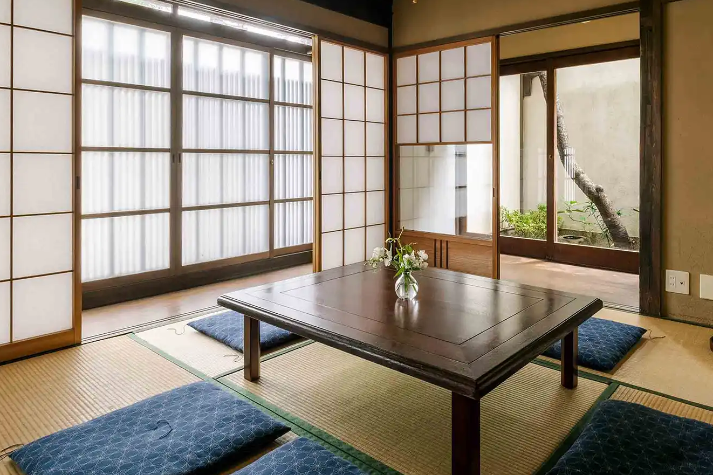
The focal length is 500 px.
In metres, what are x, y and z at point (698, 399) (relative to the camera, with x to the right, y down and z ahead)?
(1.60, 0.76, 2.21)

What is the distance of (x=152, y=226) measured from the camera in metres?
4.90

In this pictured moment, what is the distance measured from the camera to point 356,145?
4.84 meters

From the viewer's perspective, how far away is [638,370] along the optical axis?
8.37 ft

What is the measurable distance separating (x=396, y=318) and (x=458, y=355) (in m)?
0.47

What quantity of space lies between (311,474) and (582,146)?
5.43 m

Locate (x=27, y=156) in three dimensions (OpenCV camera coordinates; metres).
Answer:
(-1.83, -0.47, 3.10)

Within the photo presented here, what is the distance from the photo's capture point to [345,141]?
474 cm

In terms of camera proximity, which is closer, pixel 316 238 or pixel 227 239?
pixel 316 238

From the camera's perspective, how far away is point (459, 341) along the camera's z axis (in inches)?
75.8

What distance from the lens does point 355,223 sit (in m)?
4.91

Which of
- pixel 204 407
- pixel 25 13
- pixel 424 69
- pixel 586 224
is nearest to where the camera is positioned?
pixel 204 407

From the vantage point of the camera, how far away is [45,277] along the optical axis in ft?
10.6

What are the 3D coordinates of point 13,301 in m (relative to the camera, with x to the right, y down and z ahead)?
(-1.90, 0.35, 3.14)

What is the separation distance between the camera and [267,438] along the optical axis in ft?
6.72

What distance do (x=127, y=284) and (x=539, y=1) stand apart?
13.7ft

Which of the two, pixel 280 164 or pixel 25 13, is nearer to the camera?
pixel 25 13

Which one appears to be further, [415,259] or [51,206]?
[51,206]

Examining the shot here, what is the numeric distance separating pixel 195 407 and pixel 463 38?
362 centimetres

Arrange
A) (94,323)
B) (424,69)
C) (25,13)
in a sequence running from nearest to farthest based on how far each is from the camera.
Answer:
1. (25,13)
2. (94,323)
3. (424,69)

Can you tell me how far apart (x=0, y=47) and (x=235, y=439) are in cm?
251

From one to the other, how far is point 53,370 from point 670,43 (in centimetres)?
423

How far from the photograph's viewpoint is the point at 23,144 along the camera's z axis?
308cm
